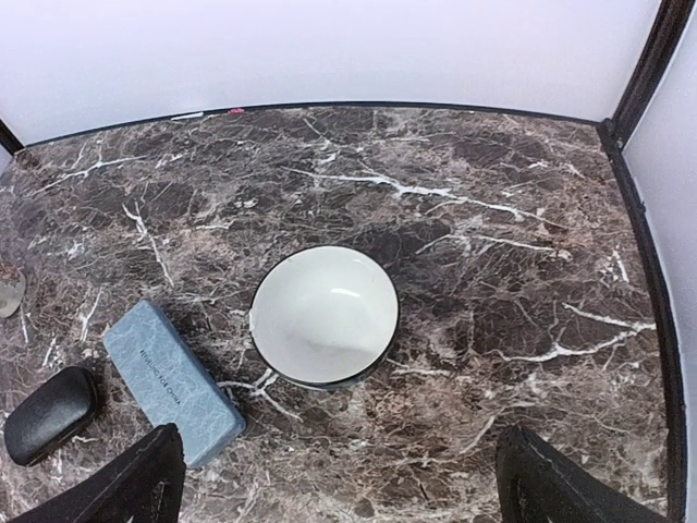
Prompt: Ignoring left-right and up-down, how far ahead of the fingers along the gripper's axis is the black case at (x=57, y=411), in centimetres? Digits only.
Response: 12.9

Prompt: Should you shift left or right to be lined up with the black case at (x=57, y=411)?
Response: left

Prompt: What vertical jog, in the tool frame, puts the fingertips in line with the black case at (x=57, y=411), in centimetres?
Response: 17.2 down

